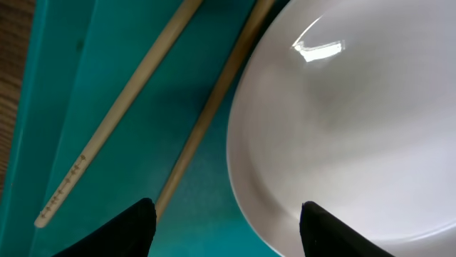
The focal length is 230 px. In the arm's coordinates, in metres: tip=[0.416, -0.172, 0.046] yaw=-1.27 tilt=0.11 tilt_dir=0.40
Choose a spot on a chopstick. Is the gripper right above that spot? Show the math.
Chopstick: at (108, 121)
Where the gripper would land: (227, 171)
Error right in the image: about -0.068 m
Error up in the image: about 0.022 m
Image right, in the arm's axes = (cos(yaw), sin(yaw)) = (cos(-1.27), sin(-1.27)) = (0.296, -0.955)
Image up, in the arm's axes = (-sin(yaw), cos(yaw)) = (0.955, 0.296)
Move = error right * image right + error up * image up = -0.068 * (0.296, -0.955) + 0.022 * (0.955, 0.296) = (0.001, 0.071) m
New position = tip + move = (0.416, -0.172) + (0.001, 0.071) = (0.417, -0.101) m
Length of the move = sqrt(0.001^2 + 0.071^2) = 0.071 m
Lined up (within 0.02 m)? 0.071 >= 0.02, so no
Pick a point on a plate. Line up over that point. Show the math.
Plate: at (340, 142)
Where the gripper would land: (227, 171)
Error right in the image: about 0.063 m
Error up in the image: about 0.014 m
Image right, in the arm's axes = (cos(yaw), sin(yaw)) = (cos(-1.27), sin(-1.27)) = (0.296, -0.955)
Image up, in the arm's axes = (-sin(yaw), cos(yaw)) = (0.955, 0.296)
Move = error right * image right + error up * image up = 0.063 * (0.296, -0.955) + 0.014 * (0.955, 0.296) = (0.032, -0.056) m
New position = tip + move = (0.416, -0.172) + (0.032, -0.056) = (0.448, -0.228) m
Length of the move = sqrt(0.032^2 + (-0.056)^2) = 0.064 m
Lined up before the move (within 0.02 m)? 0.064 >= 0.02, so no
